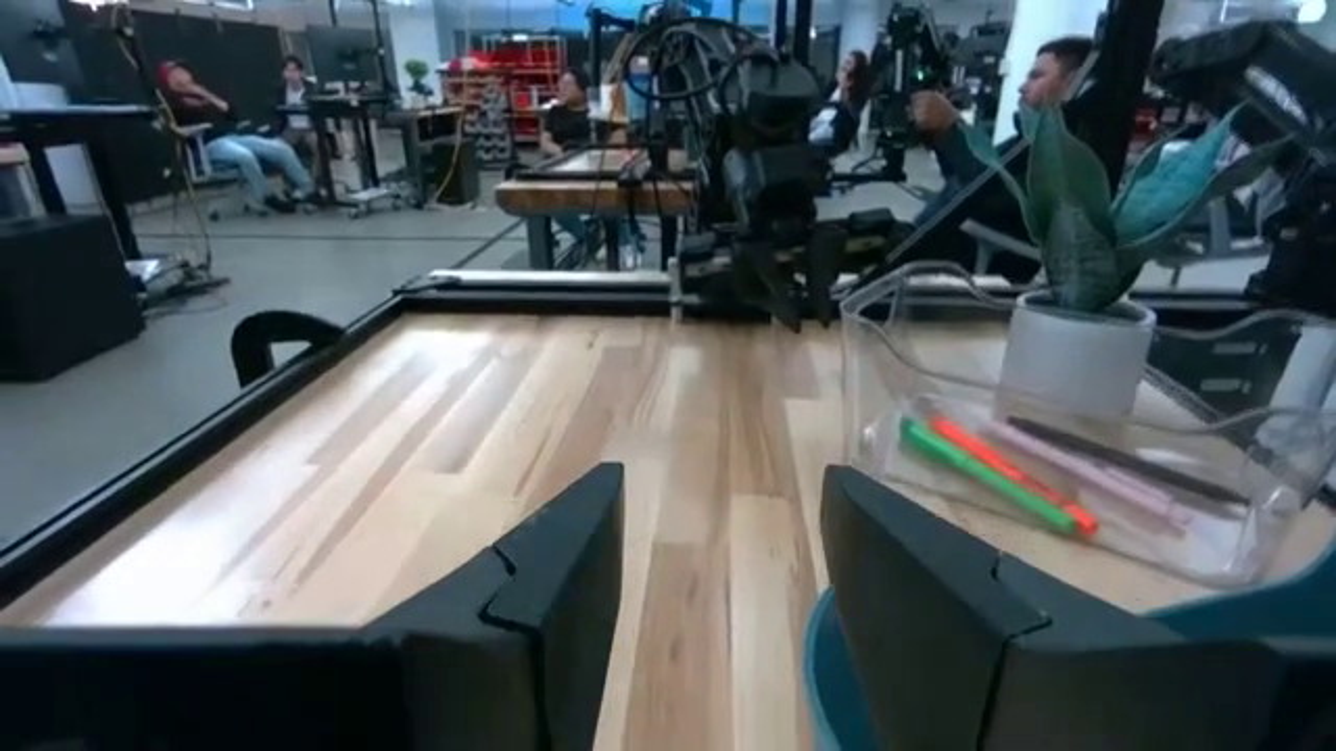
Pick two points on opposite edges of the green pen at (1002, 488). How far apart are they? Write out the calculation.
True span ≈ 13.0 cm
Opposite edges: (900, 425), (1073, 531)
Apparent span = √((1073 - 900)² + (531 - 425)²) = 203 px
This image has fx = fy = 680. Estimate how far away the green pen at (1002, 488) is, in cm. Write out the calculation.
Depth = focal length × true span / apparent span = 680 × 13.0 / 203 = 43.5 cm
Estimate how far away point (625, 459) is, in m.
0.47
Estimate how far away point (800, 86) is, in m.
0.56
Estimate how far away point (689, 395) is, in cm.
56.7
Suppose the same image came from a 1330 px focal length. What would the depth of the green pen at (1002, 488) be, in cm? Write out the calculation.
Depth = focal length × true span / apparent span = 1330 × 13.0 / 203 = 85.2 cm
